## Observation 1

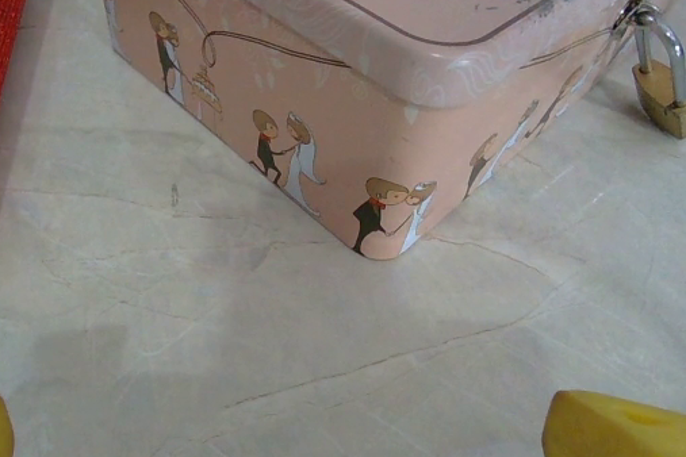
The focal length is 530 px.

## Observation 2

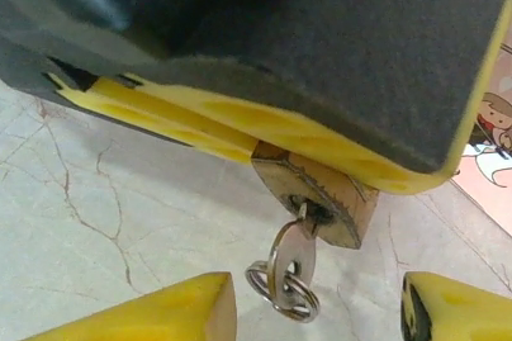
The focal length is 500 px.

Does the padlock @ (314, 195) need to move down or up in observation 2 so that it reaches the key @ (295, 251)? Down.
